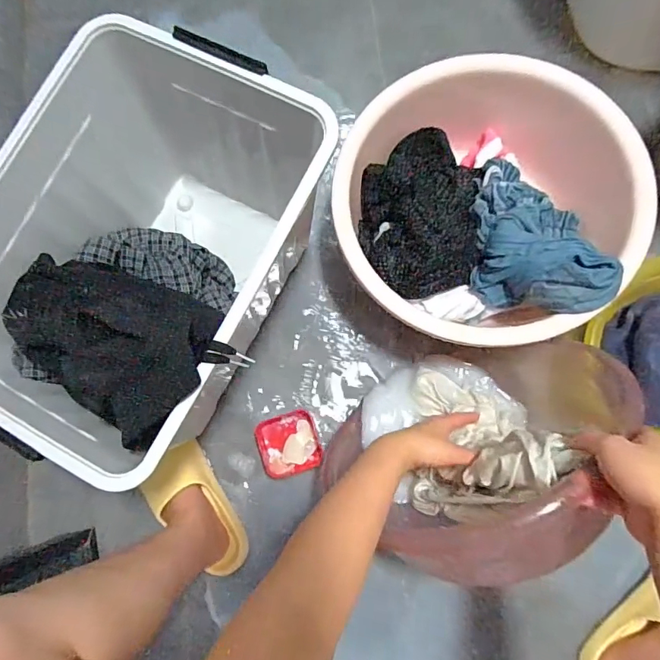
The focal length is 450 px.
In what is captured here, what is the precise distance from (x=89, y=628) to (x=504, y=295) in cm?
60.8

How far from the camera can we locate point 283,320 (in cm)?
72.5

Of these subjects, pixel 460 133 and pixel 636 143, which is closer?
pixel 636 143

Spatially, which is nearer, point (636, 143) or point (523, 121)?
point (636, 143)

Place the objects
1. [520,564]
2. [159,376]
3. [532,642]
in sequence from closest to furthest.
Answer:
[520,564]
[159,376]
[532,642]

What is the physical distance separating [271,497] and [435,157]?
1.820 ft

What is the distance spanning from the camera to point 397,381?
27.09 inches

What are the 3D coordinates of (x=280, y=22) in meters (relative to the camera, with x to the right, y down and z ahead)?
(-0.094, -0.552, 0.842)

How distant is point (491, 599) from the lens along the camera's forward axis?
0.66 m

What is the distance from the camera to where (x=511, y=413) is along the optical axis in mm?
640

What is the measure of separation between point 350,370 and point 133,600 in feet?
1.47

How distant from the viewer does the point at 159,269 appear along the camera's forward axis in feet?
2.03

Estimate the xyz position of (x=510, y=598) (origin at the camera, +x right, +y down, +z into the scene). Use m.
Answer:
(0.264, 0.401, 0.684)

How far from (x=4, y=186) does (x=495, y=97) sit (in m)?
0.77

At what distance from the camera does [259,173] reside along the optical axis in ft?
2.13

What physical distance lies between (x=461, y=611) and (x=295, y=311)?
19.96 inches

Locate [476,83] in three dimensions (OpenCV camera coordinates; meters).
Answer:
(0.245, -0.416, 0.826)

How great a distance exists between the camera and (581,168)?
2.789ft

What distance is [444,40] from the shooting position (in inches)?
33.90

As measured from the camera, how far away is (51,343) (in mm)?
525

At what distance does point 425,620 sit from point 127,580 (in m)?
0.47

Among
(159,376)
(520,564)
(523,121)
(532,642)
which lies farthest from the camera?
(523,121)

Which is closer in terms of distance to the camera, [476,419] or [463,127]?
[476,419]
